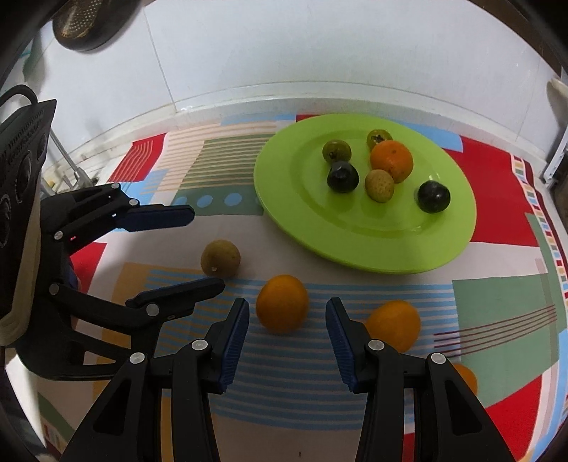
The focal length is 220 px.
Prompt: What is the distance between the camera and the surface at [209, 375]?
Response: 6.4 centimetres

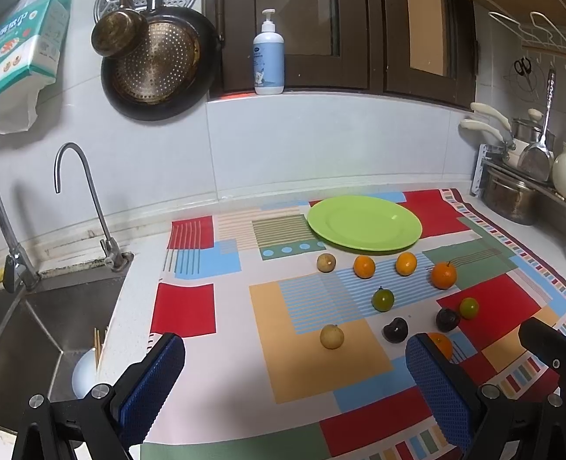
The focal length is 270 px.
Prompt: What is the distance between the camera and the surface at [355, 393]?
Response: 21.6 centimetres

